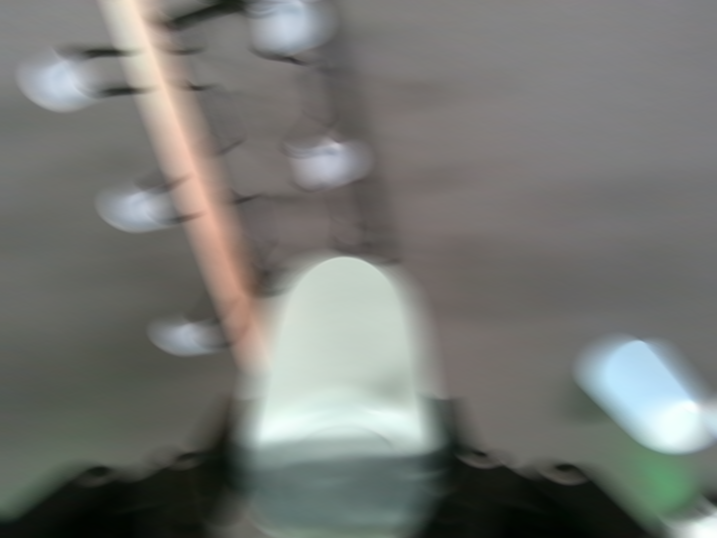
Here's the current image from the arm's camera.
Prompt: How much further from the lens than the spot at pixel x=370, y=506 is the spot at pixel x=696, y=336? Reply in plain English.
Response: The depth offset of the spot at pixel x=696, y=336 relative to the spot at pixel x=370, y=506 is 31.0 cm.

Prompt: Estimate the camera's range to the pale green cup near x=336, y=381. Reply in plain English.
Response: The photo places the pale green cup near x=336, y=381 at a depth of 11.7 cm.

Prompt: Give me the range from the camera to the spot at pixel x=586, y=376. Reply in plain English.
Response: The spot at pixel x=586, y=376 is at a depth of 44.4 cm.

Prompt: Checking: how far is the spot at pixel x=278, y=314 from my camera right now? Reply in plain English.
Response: The estimated depth of the spot at pixel x=278, y=314 from the camera is 16.6 cm.

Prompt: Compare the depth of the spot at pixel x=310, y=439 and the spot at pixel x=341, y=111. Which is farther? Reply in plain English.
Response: Between the spot at pixel x=310, y=439 and the spot at pixel x=341, y=111, the object deeper in the scene is the spot at pixel x=341, y=111.

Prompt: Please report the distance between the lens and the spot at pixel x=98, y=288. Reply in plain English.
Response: The spot at pixel x=98, y=288 lies at roughly 39.8 cm from the camera.

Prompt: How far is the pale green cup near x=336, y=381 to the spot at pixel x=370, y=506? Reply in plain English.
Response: As the crow flies, the pale green cup near x=336, y=381 to the spot at pixel x=370, y=506 is 3.5 cm.

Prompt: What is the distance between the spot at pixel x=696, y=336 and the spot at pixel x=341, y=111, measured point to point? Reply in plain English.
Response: The actual distance between the spot at pixel x=696, y=336 and the spot at pixel x=341, y=111 is close to 40.8 cm.

